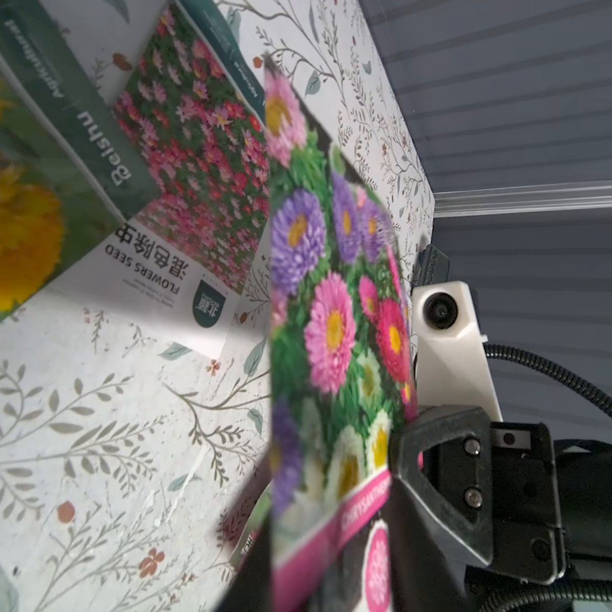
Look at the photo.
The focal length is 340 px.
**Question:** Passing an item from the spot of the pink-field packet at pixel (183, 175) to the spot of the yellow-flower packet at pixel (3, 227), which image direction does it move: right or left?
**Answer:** left

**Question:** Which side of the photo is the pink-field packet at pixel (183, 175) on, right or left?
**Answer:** left

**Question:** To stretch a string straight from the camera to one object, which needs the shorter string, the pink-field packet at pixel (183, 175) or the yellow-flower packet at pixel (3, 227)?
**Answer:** the yellow-flower packet

